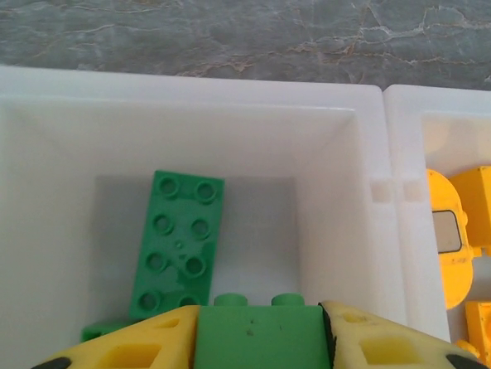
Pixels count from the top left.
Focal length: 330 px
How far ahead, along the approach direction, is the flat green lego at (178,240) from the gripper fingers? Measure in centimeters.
roughly 4.8 centimeters
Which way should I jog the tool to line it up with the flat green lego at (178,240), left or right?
left
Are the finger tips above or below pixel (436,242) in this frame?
below
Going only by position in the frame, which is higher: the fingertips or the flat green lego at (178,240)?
the flat green lego at (178,240)
